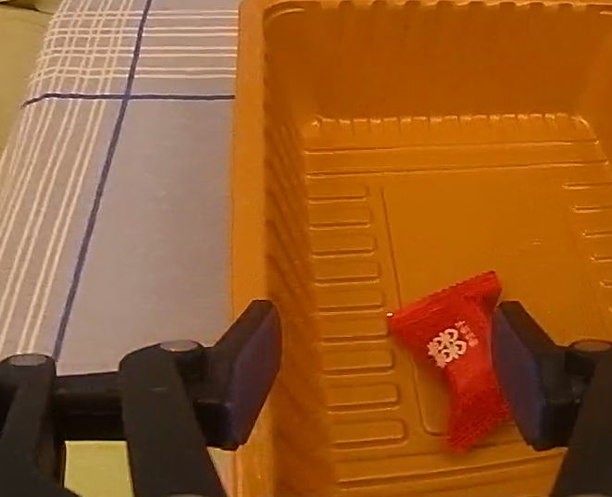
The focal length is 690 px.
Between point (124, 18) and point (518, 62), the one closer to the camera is point (518, 62).
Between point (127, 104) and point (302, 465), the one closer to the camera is point (302, 465).
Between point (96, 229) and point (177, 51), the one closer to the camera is point (96, 229).
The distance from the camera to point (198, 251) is 307 mm.
